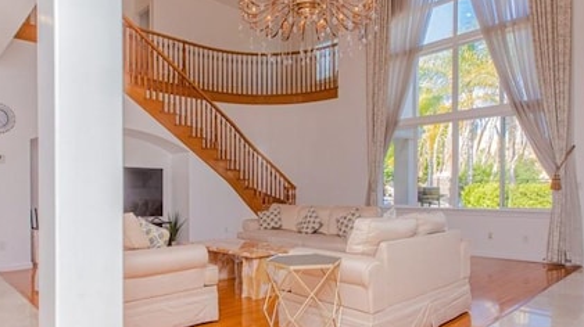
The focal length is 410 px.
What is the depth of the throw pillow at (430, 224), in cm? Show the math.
Edges: (407, 213), (447, 227)
Physical size ≈ 36.8 cm
Apparent size = √((447 − 407)² + (227 − 213)²) = 42 px
Depth = focal length × physical size / apparent size = 410 × 36.8 / 42 = 359.2 cm
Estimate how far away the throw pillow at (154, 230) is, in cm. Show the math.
Edges: (144, 217), (158, 248)
Physical size ≈ 28.4 cm
Apparent size = √((158 − 144)² + (248 − 217)²) = 34 px
Depth = focal length × physical size / apparent size = 410 × 28.4 / 34 = 342.5 cm
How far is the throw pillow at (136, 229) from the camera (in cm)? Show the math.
Edges: (131, 212), (131, 250)
Physical size ≈ 30.1 cm
Apparent size = 250 − 212 = 38 px
Depth = focal length × physical size / apparent size = 410 × 30.1 / 38 = 324.8 cm
